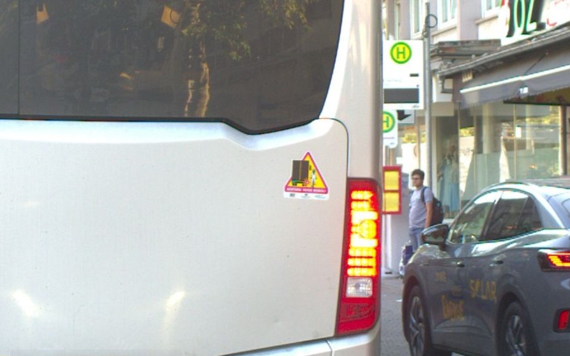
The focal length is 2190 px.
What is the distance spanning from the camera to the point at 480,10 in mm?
44447

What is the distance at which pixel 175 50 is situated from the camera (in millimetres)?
9193

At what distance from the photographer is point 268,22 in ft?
30.4

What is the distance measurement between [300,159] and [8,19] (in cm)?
137

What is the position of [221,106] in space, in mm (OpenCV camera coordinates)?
(-266, -299, 9244)

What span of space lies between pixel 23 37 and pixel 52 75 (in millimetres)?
203

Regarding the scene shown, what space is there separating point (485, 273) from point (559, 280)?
1.65m

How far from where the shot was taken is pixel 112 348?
30.1ft

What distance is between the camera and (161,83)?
921 centimetres

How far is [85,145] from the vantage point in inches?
361

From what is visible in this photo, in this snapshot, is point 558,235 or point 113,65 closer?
point 113,65

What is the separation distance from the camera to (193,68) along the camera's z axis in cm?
921

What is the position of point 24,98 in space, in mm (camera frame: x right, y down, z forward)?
(-1091, -332, 9126)

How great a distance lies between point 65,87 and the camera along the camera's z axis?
9.14 metres

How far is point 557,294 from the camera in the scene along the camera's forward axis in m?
15.3

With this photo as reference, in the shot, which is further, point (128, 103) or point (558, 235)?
point (558, 235)

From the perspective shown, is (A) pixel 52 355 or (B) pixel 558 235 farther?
(B) pixel 558 235

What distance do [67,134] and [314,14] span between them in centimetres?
115

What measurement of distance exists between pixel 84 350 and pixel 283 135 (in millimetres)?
1231

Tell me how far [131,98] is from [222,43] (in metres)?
0.45

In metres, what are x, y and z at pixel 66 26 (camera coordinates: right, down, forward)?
(-0.92, -0.63, 9.20)
